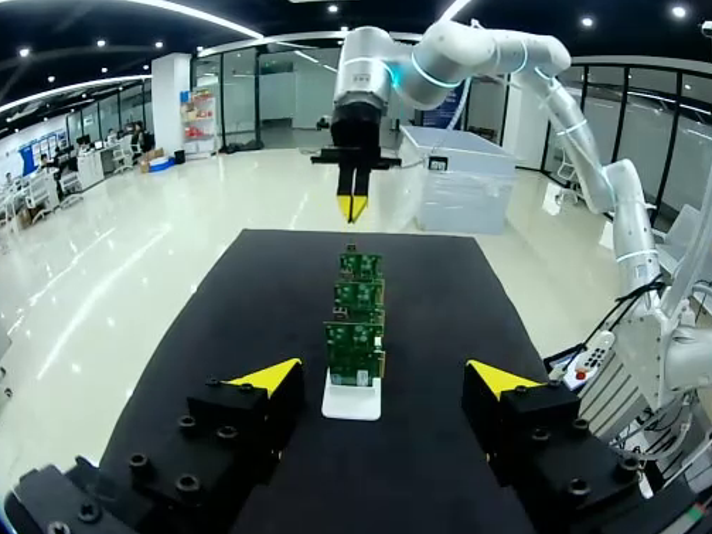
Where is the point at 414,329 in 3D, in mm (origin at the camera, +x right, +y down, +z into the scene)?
(102, 113, 521)

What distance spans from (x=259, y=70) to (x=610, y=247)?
6409mm

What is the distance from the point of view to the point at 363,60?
1.334 feet

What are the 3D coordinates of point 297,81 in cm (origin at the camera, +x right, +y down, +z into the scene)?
(-120.4, -347.2, 480.0)

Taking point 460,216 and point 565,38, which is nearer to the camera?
point 460,216

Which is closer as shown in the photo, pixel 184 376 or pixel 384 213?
pixel 184 376

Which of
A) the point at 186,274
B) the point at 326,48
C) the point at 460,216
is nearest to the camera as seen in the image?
the point at 186,274

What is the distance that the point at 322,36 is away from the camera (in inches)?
169.70

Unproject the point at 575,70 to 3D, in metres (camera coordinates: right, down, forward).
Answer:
(3.640, -3.384, 3.201)

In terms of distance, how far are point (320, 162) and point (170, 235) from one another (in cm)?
273.4

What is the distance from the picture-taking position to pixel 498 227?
8.093 feet

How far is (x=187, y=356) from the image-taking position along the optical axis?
444 millimetres

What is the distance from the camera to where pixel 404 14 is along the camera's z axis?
3.417 m

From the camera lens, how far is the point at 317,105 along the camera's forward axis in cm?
503.6

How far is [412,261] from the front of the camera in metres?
0.722

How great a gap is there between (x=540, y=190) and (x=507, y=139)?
48.39 inches

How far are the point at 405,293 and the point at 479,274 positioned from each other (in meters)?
0.205

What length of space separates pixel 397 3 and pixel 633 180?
4.395m

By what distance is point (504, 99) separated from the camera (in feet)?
14.344

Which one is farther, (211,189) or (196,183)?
(196,183)

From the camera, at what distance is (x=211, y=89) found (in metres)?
4.860

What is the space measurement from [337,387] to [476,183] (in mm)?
2280

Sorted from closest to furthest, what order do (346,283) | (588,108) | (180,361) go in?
(346,283), (180,361), (588,108)
